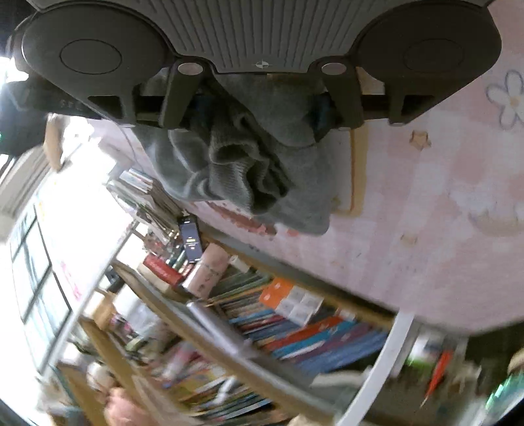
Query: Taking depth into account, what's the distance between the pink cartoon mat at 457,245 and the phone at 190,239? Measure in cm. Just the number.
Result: 72.3
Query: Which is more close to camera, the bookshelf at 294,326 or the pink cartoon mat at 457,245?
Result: pink cartoon mat
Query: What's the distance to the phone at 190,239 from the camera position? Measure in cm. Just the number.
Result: 76.4
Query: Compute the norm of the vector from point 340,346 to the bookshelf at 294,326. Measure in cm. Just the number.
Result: 13.4
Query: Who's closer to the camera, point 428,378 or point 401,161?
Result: point 401,161
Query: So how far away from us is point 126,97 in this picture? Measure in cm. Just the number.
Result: 6.8
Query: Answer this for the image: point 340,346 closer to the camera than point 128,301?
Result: yep
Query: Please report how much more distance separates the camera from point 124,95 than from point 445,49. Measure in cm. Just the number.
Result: 2.6
